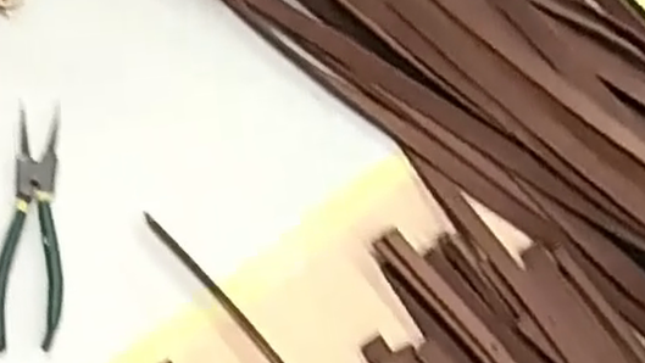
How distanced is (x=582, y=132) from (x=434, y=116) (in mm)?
98

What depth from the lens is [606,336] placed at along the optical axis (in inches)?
24.01

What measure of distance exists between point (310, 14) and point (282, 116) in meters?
0.08

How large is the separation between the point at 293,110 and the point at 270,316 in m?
0.15

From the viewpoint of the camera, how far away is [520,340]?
0.60 meters

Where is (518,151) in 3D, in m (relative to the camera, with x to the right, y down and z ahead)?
(0.134, -0.022, 0.649)

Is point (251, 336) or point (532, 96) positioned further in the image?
point (532, 96)

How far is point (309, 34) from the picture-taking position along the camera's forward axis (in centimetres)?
66.0

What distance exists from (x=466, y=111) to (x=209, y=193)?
0.630 feet

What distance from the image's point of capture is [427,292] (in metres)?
0.61

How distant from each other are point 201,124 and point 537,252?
24.0cm

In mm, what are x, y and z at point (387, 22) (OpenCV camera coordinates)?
(46, -117, 662)

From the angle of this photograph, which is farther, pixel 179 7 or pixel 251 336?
pixel 179 7

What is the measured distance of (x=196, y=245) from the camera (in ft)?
1.95

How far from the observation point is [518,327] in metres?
0.60

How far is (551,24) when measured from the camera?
654 millimetres

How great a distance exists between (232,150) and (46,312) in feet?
0.54

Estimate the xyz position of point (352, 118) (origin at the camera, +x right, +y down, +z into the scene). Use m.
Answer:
(0.021, -0.045, 0.652)

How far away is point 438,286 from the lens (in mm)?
614

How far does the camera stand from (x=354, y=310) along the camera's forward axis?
599 millimetres

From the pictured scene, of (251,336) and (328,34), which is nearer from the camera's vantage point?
(251,336)
